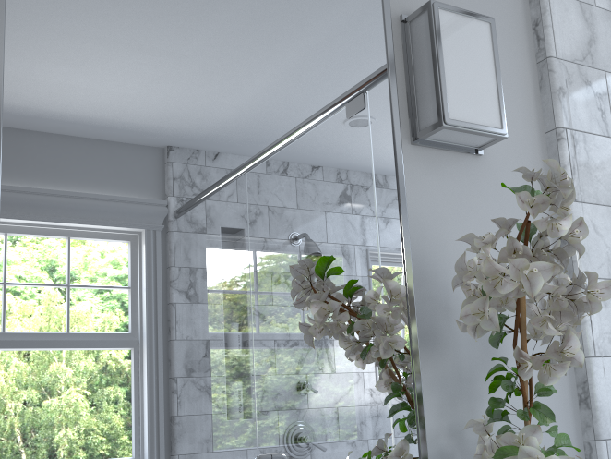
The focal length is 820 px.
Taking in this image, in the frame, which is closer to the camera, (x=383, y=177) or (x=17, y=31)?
(x=17, y=31)

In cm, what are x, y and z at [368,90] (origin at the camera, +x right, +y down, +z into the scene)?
(11, -25, 148)

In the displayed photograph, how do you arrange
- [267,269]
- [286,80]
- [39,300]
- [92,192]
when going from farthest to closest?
[286,80], [267,269], [92,192], [39,300]

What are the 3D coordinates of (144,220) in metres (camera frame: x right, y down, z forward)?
(-0.23, -0.01, 1.21)

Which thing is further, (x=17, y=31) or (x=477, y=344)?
(x=477, y=344)

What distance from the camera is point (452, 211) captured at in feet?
5.09

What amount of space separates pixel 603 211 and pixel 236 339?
13.9ft

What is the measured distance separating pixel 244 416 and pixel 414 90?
705 mm

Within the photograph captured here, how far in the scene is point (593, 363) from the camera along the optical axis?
1.59 metres

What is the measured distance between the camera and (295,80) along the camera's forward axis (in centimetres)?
141

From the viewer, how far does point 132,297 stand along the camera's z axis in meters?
1.18

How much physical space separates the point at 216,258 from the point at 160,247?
0.09 m

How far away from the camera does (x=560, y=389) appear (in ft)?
5.20

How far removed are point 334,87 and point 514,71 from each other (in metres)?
0.50

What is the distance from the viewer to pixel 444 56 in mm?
1513

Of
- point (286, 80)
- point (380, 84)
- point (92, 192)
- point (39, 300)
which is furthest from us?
point (380, 84)

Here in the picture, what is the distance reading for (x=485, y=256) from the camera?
1.23 m

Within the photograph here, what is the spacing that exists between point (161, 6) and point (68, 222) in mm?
388

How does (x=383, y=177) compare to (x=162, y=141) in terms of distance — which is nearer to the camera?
(x=162, y=141)

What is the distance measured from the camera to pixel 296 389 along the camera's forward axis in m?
1.27

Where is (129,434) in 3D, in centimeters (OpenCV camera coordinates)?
(-24, 28, 113)

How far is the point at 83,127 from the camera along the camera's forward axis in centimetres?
120

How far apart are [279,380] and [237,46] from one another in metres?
0.55
